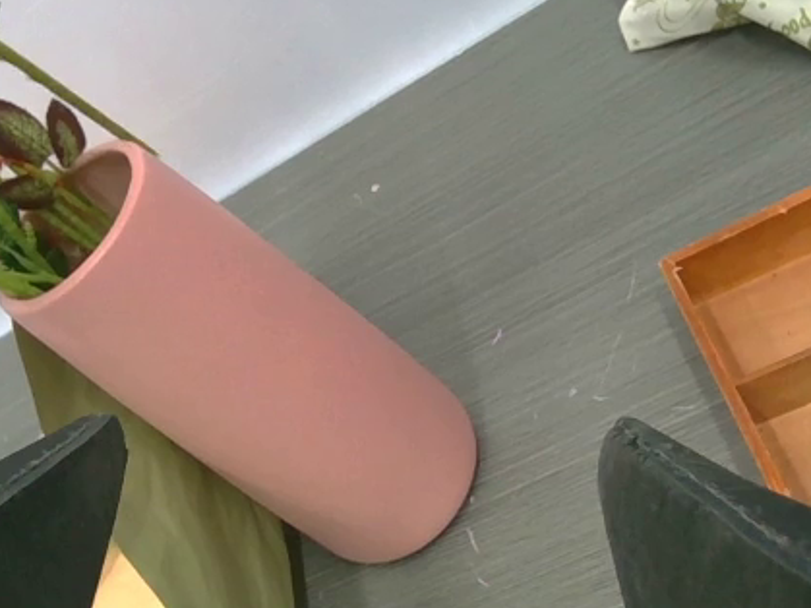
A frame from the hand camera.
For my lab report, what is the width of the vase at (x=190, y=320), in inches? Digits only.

3.9

